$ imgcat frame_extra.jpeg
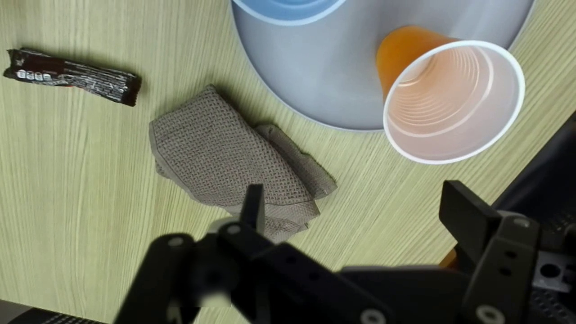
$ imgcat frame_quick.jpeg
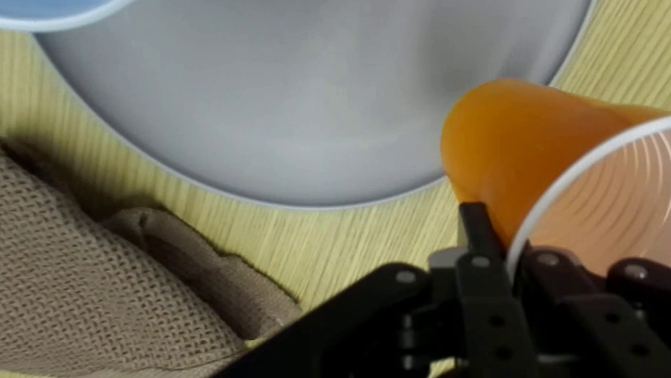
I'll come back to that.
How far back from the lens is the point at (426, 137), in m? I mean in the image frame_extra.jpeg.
The z-distance from the camera to the point at (426, 137) is 0.272 meters.
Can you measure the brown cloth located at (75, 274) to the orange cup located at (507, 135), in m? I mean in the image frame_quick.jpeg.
The vector from the brown cloth located at (75, 274) to the orange cup located at (507, 135) has a length of 0.233 meters.
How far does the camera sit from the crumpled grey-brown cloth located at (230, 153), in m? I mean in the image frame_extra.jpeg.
In camera coordinates, the crumpled grey-brown cloth located at (230, 153) has a depth of 0.355 meters.
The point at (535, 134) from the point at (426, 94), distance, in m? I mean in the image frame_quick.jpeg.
The estimated distance from the point at (426, 94) to the point at (535, 134) is 0.133 meters.
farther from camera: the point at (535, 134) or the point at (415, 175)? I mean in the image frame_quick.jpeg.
Looking at the point at (535, 134) and the point at (415, 175), the one further back is the point at (415, 175).
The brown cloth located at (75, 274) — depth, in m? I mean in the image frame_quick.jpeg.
Seen from the camera, the brown cloth located at (75, 274) lies at a depth of 0.290 meters.
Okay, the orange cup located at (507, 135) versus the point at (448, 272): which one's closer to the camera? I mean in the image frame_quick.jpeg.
Of the point at (448, 272) and the orange cup located at (507, 135), the one nearer the lens is the point at (448, 272).
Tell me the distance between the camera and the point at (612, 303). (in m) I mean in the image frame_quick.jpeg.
The z-distance from the camera to the point at (612, 303) is 0.098 meters.
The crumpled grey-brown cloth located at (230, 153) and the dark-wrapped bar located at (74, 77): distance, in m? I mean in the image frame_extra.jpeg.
The straight-line distance between the crumpled grey-brown cloth located at (230, 153) and the dark-wrapped bar located at (74, 77) is 0.169 meters.
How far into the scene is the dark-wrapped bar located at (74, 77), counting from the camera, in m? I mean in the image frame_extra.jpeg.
The distance between the lens and the dark-wrapped bar located at (74, 77) is 0.324 meters.
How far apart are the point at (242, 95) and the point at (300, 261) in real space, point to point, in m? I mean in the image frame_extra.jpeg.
The point at (300, 261) lies at a distance from the point at (242, 95) of about 0.292 meters.
